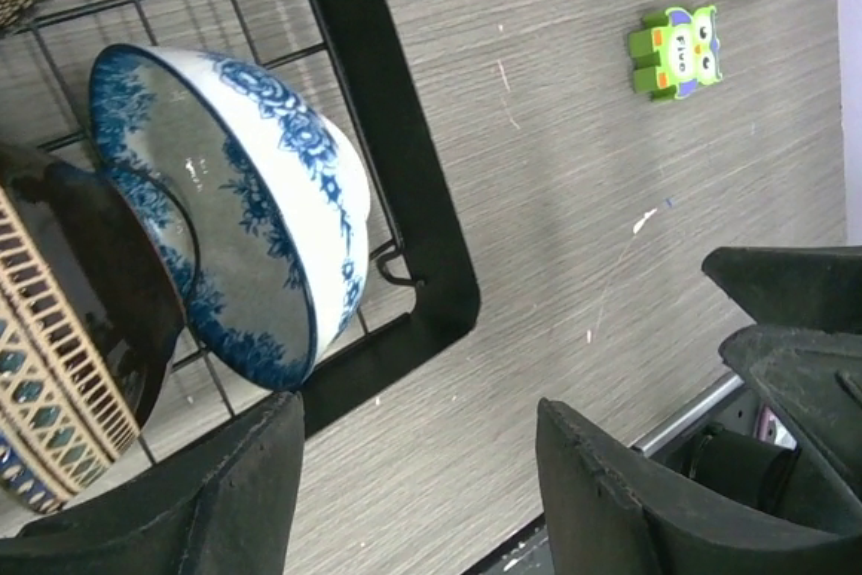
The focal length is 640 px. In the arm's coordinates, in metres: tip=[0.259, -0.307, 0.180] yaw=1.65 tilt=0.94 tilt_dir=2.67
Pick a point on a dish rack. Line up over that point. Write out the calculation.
Dish rack: at (303, 21)
Going straight down, the gripper lands at: (246, 349)
Error right in the picture ≈ 0.045 m
Error up in the picture ≈ 0.139 m
Picture right, in the arm's axes = (cos(yaw), sin(yaw)) = (cos(1.65), sin(1.65)) = (-0.079, 0.997)
Picture up, in the arm's axes = (-sin(yaw), cos(yaw)) = (-0.997, -0.079)
Move = error right · picture right + error up · picture up = 0.045 · (-0.079, 0.997) + 0.139 · (-0.997, -0.079) = (-0.142, 0.034) m
Goal = tip + move = (0.259, -0.307) + (-0.142, 0.034) = (0.117, -0.273) m
Length of the move = √((-0.142)² + 0.034²) = 0.146 m
Lined up before moving (within 0.02 m)? 0.146 ≥ 0.02, so no
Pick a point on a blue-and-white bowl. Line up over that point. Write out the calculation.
Blue-and-white bowl: at (229, 109)
Going straight down, the gripper lands at: (246, 349)
Error right in the picture ≈ -0.026 m
Error up in the picture ≈ 0.072 m
Picture right, in the arm's axes = (cos(yaw), sin(yaw)) = (cos(1.65), sin(1.65)) = (-0.079, 0.997)
Picture up, in the arm's axes = (-sin(yaw), cos(yaw)) = (-0.997, -0.079)
Move = error right · picture right + error up · picture up = -0.026 · (-0.079, 0.997) + 0.072 · (-0.997, -0.079) = (-0.070, -0.032) m
Goal = tip + move = (0.259, -0.307) + (-0.070, -0.032) = (0.189, -0.339) m
Length of the move = √((-0.070)² + (-0.032)²) = 0.077 m
Lined up before moving (within 0.02 m)? 0.077 ≥ 0.02, so no
